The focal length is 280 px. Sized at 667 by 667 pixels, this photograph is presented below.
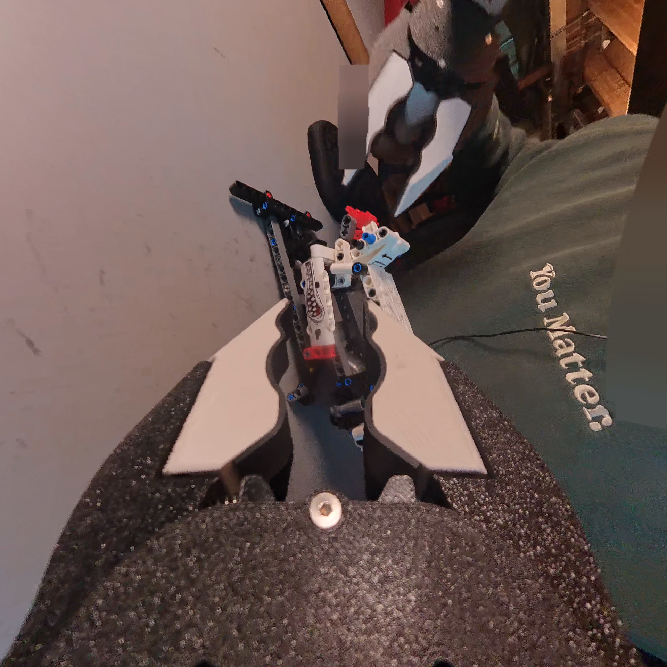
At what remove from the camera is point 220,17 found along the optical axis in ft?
0.767

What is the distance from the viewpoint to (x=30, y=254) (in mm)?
110

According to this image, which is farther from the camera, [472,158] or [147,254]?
[472,158]

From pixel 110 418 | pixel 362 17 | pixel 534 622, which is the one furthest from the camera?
pixel 362 17

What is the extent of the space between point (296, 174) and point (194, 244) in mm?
160

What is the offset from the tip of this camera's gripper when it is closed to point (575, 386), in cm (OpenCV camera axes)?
(18.9, 5.6, 6.7)

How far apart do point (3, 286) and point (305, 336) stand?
14.1 centimetres

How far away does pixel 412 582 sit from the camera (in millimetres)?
44

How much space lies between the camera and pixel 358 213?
7.59 inches

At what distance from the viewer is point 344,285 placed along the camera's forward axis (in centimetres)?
18.6

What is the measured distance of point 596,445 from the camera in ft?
0.666

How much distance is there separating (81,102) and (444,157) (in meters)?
0.223

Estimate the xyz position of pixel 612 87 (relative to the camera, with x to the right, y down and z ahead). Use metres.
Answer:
(4.224, -3.725, 4.229)

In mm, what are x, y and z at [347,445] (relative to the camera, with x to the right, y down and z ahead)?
(13, 103, 256)

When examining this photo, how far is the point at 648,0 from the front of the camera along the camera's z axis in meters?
2.865

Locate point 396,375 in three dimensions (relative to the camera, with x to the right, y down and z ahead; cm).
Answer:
(2.0, 1.3, 9.0)

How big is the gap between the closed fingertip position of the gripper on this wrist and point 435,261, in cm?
24.6

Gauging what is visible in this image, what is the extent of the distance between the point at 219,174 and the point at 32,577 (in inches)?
8.73

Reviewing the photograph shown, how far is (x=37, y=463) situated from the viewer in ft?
0.327

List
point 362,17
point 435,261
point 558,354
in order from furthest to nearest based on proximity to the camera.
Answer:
point 362,17, point 435,261, point 558,354

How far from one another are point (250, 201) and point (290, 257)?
1.94 inches

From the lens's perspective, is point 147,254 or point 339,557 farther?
point 147,254

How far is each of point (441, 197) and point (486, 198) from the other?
98.7 cm

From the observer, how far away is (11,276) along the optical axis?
0.342ft

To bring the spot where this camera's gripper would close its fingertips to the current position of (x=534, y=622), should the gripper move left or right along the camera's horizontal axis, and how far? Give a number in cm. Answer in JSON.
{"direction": "right", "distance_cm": 2.9}

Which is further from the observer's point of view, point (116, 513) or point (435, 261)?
point (435, 261)

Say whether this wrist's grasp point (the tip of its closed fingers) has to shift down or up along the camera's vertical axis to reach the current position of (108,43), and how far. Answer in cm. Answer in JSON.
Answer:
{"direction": "up", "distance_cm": 14.4}
